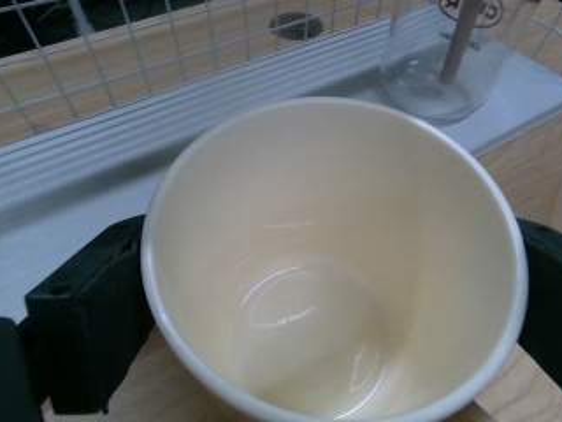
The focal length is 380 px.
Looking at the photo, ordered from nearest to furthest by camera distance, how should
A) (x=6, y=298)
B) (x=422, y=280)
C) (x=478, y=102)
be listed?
(x=422, y=280), (x=6, y=298), (x=478, y=102)

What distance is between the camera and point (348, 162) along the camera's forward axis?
4.60 inches

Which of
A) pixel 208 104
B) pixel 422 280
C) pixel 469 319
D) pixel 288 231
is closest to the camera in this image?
pixel 469 319

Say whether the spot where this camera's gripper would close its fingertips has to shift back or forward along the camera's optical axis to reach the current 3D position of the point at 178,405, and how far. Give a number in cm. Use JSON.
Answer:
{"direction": "forward", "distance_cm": 4.8}

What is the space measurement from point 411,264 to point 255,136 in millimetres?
61

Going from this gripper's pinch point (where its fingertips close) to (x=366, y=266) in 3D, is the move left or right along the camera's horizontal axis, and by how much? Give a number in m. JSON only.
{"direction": "right", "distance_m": 0.021}

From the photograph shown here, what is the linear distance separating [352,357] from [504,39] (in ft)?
0.587

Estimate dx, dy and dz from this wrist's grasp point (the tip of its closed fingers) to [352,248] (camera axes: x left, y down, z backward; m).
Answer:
(-0.015, 0.006, -0.027)

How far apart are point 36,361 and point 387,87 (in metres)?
0.237

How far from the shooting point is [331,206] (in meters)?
0.131

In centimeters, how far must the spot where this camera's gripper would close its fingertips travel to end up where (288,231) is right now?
2.5

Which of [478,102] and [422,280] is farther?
[478,102]

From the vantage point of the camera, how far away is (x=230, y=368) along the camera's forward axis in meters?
0.120

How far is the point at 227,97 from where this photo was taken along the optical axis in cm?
25.9

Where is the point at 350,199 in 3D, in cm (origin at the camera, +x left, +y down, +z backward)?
(-2.3, -0.4, -12.7)

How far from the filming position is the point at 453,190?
0.096 meters

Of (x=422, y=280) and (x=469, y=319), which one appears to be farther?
(x=422, y=280)

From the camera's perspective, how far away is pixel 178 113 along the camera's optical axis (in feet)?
0.818

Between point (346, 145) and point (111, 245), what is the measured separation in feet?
0.227

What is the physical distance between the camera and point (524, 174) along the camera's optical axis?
239mm

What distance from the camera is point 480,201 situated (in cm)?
9.0

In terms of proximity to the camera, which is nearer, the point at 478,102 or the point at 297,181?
the point at 297,181

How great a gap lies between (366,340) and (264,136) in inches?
2.97

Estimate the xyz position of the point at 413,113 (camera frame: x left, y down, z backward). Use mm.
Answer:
(-84, -62, -240)

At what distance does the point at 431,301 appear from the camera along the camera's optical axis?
0.104m

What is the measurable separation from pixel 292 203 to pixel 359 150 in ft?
0.096

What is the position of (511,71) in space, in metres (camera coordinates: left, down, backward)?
(-0.171, -0.104, -0.279)
